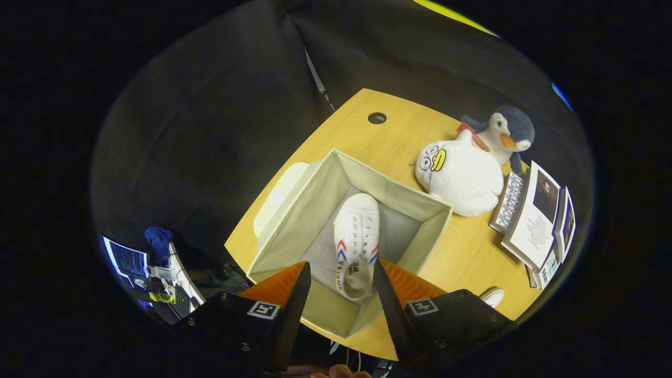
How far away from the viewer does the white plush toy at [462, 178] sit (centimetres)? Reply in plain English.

In this image, the depth of the white plush toy at [462, 178] is roughly 25 centimetres.

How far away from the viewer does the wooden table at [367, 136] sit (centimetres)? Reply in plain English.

In this image, the depth of the wooden table at [367, 136] is roughly 45 centimetres.

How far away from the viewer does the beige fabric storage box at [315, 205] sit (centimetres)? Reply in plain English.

In this image, the depth of the beige fabric storage box at [315, 205] is roughly 29 centimetres.

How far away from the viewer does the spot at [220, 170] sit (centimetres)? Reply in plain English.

In this image, the depth of the spot at [220, 170] is roughly 69 centimetres.

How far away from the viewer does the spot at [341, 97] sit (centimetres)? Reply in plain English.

In this image, the depth of the spot at [341, 97] is roughly 73 centimetres.

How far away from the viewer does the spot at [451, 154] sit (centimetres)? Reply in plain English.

In this image, the depth of the spot at [451, 154] is roughly 26 centimetres.

